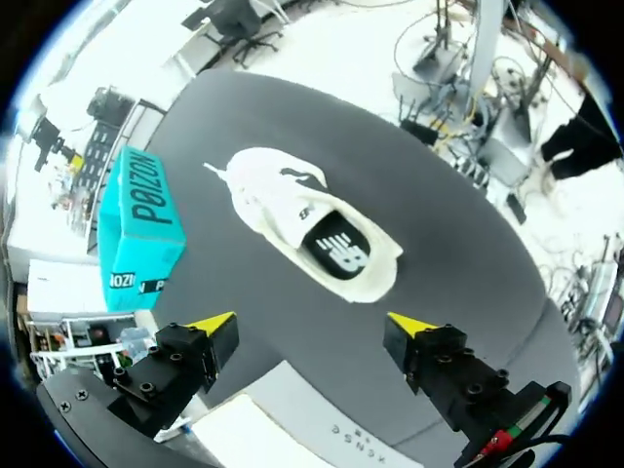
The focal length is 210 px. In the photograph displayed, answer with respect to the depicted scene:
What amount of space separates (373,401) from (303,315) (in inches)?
6.80

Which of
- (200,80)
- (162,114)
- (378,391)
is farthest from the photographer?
(162,114)

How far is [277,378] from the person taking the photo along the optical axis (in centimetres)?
23.5

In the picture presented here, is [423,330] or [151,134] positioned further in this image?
[151,134]

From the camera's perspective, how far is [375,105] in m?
1.012

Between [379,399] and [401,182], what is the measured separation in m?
0.307

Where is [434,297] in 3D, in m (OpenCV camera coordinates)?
(0.150, 0.072, 0.218)

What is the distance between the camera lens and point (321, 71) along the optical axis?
118.7 centimetres

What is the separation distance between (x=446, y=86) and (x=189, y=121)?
1.035m

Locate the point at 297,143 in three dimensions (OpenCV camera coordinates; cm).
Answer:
(-2.5, -15.6, 30.8)

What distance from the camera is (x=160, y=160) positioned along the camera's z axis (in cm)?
50.0

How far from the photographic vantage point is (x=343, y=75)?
1.113 meters

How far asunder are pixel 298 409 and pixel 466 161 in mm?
1024

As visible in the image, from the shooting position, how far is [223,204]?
0.353 m

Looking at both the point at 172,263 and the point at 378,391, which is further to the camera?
the point at 172,263

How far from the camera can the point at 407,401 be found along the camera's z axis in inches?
8.10

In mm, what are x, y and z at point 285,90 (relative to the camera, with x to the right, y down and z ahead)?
(-58, -305, 336)

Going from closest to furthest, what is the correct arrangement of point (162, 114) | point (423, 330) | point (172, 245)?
point (423, 330) → point (172, 245) → point (162, 114)

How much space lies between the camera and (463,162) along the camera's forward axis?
0.683 m

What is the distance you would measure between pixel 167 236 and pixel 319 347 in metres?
0.354

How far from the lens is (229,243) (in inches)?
13.31

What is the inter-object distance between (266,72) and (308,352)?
6.861 feet

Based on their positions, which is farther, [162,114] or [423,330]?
[162,114]
